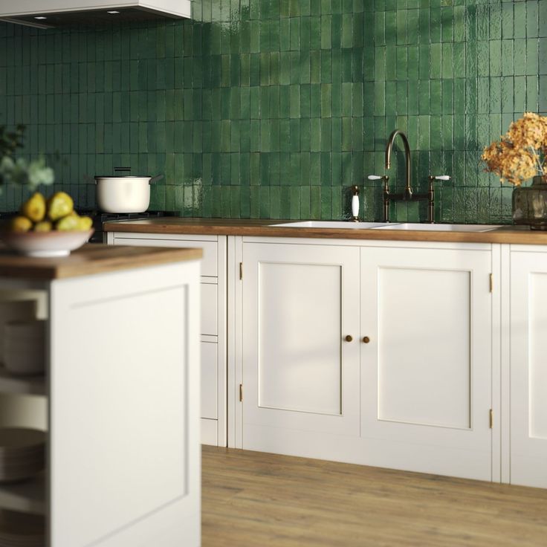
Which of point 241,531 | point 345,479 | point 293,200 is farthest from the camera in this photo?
point 293,200

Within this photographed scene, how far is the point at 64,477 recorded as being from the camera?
2.21 meters

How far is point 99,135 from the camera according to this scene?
4910mm

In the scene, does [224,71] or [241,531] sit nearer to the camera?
[241,531]

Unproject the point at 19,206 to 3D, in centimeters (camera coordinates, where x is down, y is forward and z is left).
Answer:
(-38, 514, 142)

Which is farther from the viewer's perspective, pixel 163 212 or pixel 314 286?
pixel 163 212

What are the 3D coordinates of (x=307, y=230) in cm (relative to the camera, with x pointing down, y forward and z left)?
(-17, 364, -13)

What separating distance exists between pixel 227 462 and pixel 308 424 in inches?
14.3

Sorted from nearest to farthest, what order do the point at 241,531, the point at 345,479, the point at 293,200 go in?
the point at 241,531, the point at 345,479, the point at 293,200

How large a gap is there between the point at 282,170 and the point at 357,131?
16.7 inches

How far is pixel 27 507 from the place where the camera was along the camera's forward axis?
89.9 inches

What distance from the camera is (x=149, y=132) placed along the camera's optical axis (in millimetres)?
4754

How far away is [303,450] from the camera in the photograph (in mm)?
3762

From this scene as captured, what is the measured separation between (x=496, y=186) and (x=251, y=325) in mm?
1226

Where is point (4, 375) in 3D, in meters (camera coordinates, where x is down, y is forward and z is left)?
(0.26, 2.33, 0.68)

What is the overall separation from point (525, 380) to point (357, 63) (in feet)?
5.53

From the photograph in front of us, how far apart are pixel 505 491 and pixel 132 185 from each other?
87.5 inches

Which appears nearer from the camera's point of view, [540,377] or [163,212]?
[540,377]

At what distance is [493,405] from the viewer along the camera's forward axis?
3410 millimetres

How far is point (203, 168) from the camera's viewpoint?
463 cm

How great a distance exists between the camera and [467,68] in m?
4.00

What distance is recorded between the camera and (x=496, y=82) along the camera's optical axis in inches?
156

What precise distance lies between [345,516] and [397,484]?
393 mm
